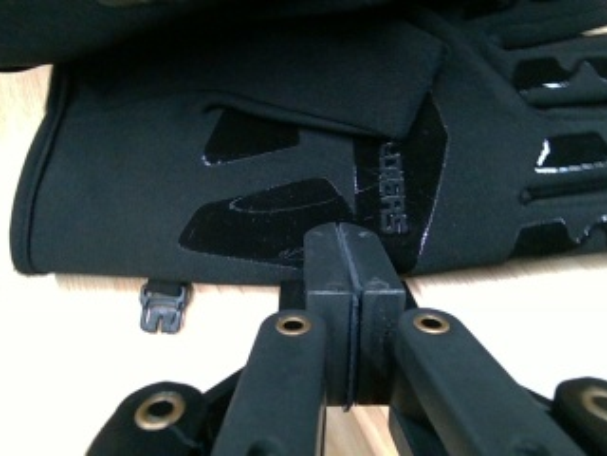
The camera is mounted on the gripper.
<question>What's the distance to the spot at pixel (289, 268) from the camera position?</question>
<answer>12.0 cm</answer>
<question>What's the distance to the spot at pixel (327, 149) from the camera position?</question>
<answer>14.1 cm</answer>
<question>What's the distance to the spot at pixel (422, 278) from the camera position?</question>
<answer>11.8 cm</answer>
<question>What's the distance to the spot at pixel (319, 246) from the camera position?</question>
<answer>9.4 cm</answer>
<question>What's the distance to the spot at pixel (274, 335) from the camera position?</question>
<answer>6.6 cm</answer>
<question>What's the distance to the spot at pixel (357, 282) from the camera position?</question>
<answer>7.9 cm</answer>
